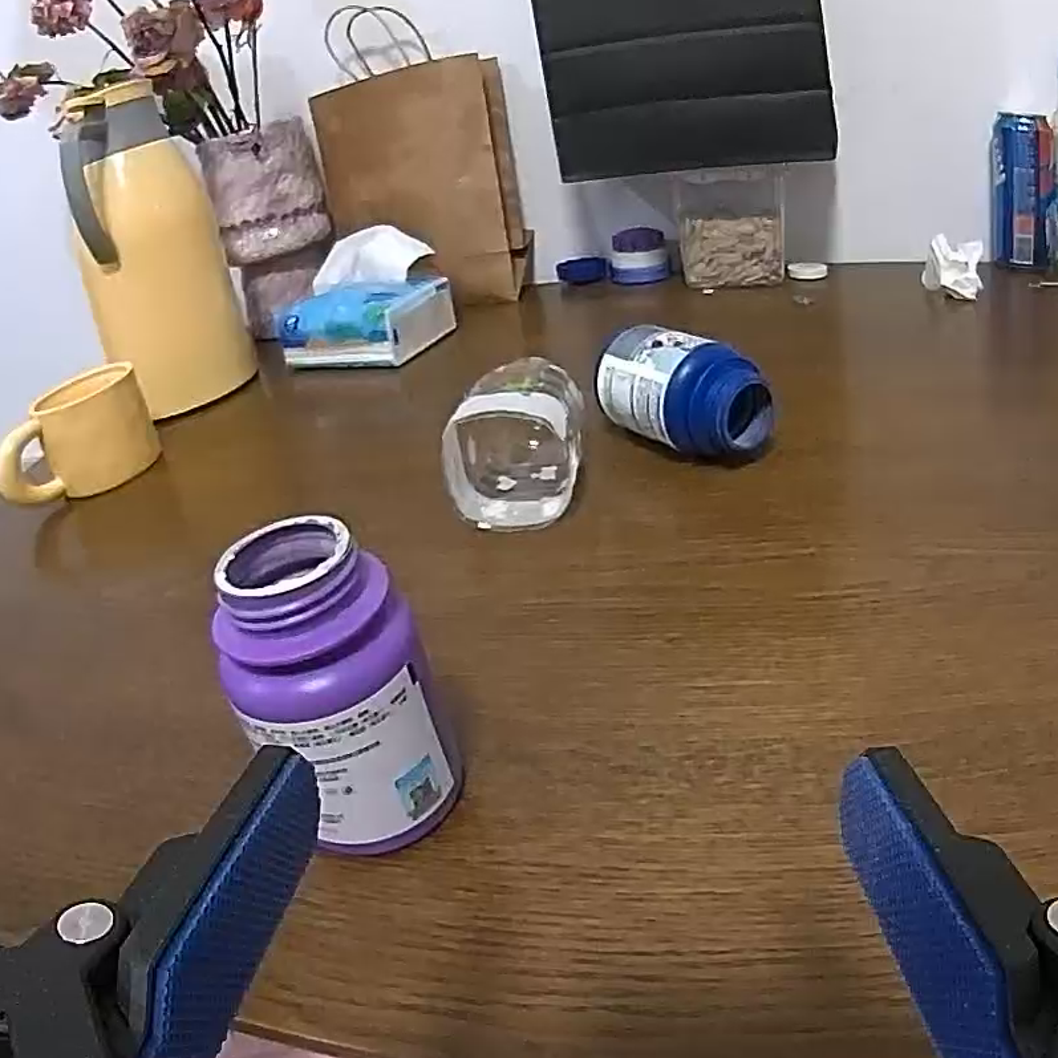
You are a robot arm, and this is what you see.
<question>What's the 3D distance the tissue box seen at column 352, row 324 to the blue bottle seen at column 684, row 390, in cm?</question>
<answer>36.3 centimeters</answer>
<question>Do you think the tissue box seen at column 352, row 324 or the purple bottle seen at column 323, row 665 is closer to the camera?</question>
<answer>the purple bottle</answer>
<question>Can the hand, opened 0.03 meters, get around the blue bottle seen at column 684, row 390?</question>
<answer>no</answer>
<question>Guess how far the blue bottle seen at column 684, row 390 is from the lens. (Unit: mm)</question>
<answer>411 millimeters</answer>
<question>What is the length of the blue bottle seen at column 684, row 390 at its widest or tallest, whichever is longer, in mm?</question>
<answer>101 millimeters</answer>
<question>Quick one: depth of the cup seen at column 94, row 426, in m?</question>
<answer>0.522 meters</answer>
